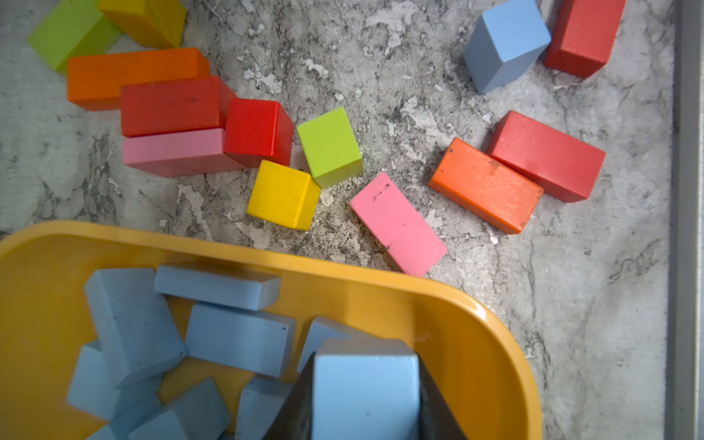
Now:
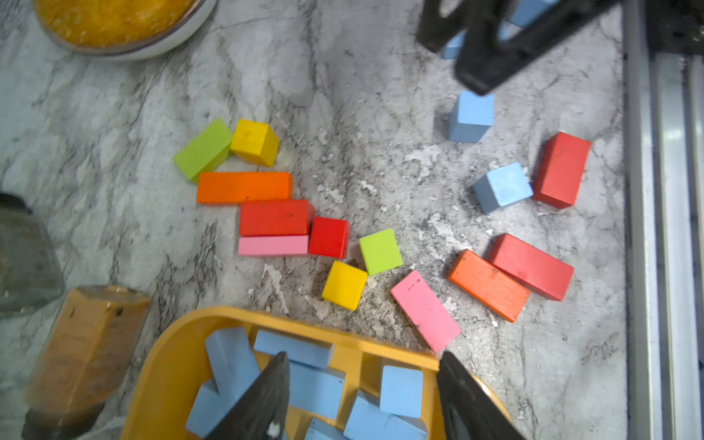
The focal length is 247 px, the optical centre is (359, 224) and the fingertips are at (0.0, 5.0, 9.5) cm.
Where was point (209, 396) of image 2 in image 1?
[92, 357]
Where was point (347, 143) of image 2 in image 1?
[283, 7]
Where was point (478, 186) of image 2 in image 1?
[471, 47]
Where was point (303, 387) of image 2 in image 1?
[229, 337]
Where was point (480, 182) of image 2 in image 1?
[473, 37]
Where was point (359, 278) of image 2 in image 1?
[298, 182]
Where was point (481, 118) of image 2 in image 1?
out of view
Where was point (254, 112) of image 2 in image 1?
out of view
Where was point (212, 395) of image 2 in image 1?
[94, 355]
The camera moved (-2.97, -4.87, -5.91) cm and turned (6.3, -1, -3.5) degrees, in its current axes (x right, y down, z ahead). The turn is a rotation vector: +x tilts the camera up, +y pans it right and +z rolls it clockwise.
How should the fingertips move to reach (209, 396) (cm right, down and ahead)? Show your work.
Same point in image 1: (92, 357)
Lens distortion: small
With the camera's turn undone = (92, 357) rotated by (-6.3, 1, 3.5) degrees = (76, 374)
Shift in x = 76 - 209 = -133 px
Pixels from centre = 76 - 359 = -283 px
Depth = (focal length · move right - pixels from centre · move ahead) / shift = (247 · (-2.97) - (-283) · (-5.91)) / (-133) = (-733.59 - 1672.53) / (-133) = -2406.12 / (-133) = 18.1 cm
Right of the camera ≈ -11.1 cm
Down from the camera ≈ 11.9 cm
Offset = (right, down, depth) - fingertips = (-11.1, 11.9, 18.1) - (0.0, 5.0, 9.5) = (-11.1, 6.9, 8.6) cm
Between the fingers? no
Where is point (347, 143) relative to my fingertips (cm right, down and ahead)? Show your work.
Same point in image 1: (283, 7)
Lens distortion: small
With the camera's turn undone = (283, 7) rotated by (-6.3, 1, 3.5) degrees = (305, 48)
Shift in y = 48 - 143 = -95 px
Pixels from centre = 48 - 224 = -176 px
Depth = (focal length · move down - pixels from centre · move ahead) / shift = (247 · (-4.87) - (-176) · (-5.91)) / (-95) = (-1202.89 - 1040.16) / (-95) = -2243.05 / (-95) = 23.6 cm
Right of the camera ≈ -1.2 cm
Down from the camera ≈ -7.3 cm
Offset = (right, down, depth) - fingertips = (-1.2, -7.3, 23.6) - (0.0, 5.0, 9.5) = (-1.2, -12.3, 14.1) cm
Between the fingers? no
